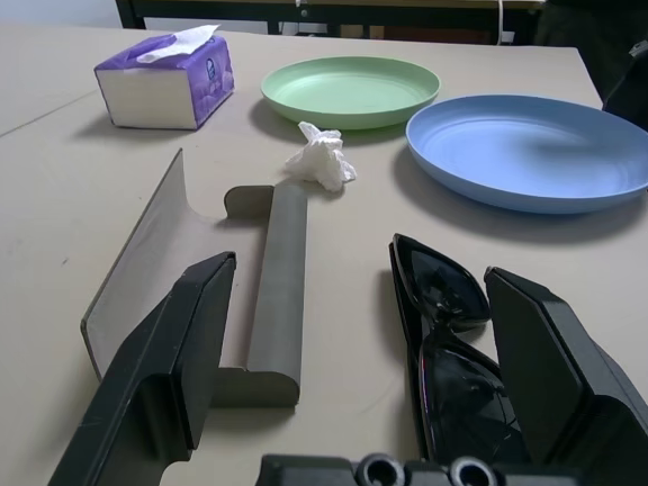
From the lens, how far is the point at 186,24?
1.31 m

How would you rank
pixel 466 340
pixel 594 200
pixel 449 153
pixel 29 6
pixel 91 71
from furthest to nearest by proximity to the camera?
pixel 29 6 > pixel 91 71 > pixel 449 153 > pixel 594 200 > pixel 466 340

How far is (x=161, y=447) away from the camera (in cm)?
8.4

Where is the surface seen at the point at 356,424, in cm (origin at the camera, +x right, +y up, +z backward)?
(1.3, -7.8, -18.8)

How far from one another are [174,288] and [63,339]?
0.18 meters

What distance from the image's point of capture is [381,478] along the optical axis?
0.188 ft

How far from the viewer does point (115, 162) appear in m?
0.41

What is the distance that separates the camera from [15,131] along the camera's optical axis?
0.48m

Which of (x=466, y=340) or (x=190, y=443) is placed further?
(x=466, y=340)

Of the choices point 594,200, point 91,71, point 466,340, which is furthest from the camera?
point 91,71

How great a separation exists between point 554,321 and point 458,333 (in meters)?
0.14

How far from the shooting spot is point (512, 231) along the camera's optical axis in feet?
0.97

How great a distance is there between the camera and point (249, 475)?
172 mm

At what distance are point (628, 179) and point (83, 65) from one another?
27.72 inches

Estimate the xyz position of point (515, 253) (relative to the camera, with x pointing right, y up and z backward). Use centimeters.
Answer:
(11.8, -0.6, -27.6)

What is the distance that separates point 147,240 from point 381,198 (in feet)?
0.57

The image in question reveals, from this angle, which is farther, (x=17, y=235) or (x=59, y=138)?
(x=59, y=138)

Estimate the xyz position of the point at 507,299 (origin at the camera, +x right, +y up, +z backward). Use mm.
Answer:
(46, -14, -111)

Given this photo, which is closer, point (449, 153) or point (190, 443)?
point (190, 443)

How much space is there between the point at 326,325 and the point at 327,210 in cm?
11.2

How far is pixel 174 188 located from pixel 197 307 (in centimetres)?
20.2

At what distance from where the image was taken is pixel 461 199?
1.081ft

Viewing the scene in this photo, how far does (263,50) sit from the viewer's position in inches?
27.26
